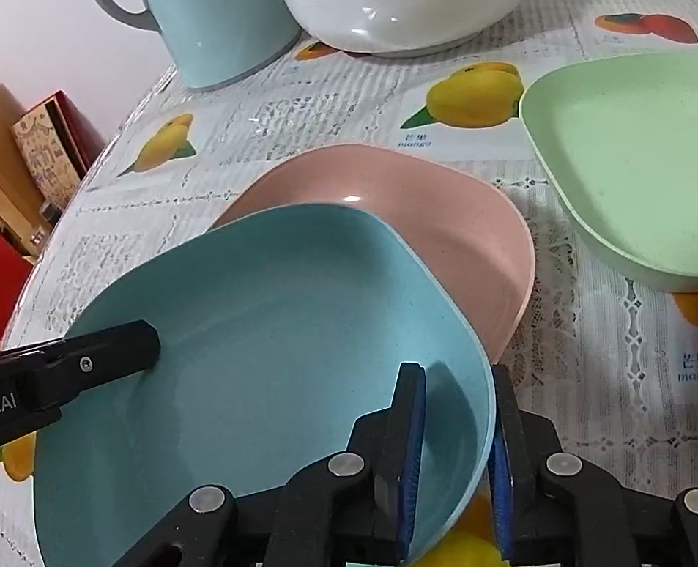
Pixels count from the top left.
Prompt: Find the green plate and give the pixel. Not visible? Then just say unknown.
Response: (683, 174)

Prompt: Locate the pink plate and estimate the distance from the camera (centimeters). Not visible? Then just say unknown.
Response: (412, 212), 19.7 centimetres

Prompt: Kindly provide the distance between pixel (468, 130) and pixel (407, 50).
Response: 9.7 centimetres

Prompt: Locate the plain white bowl with one point. Not visible? Then just say unknown.
Response: (412, 5)

Prompt: Could you estimate how far the blue plate near (266, 350) is from the camera? Not visible? Then just say unknown.
Response: 16.6 centimetres

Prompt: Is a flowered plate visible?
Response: no

